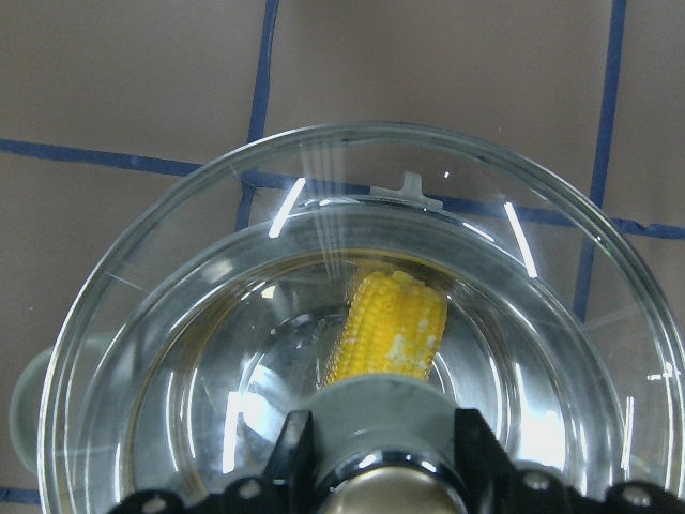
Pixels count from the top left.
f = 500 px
Query: In this image, is the lid at (160,321) over 10 centimetres away from the camera? Reply YES or NO.
Result: YES
Query: In this image, is the corn at (391,328) over 40 centimetres away from the camera? Reply YES or NO.
Result: NO
Query: In this image, is the surface at (287,31) over 20 centimetres away from the camera? Reply YES or NO.
Result: YES
Query: In this image, is the surface at (71,207) over 22 centimetres away from the camera? Reply YES or NO.
Result: YES
Query: In this image, is the surface at (110,120) over 80 centimetres away from the camera? Reply YES or NO.
Result: NO
